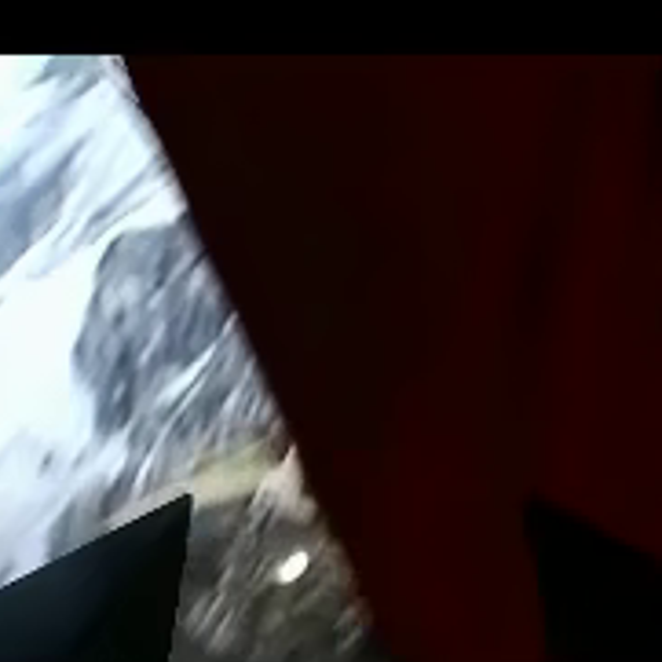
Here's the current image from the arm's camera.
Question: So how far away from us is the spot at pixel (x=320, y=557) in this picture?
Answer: 22.6cm

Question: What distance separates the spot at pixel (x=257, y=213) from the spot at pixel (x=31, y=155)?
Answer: 4.8cm

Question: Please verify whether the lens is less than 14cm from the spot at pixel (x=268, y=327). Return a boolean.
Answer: False

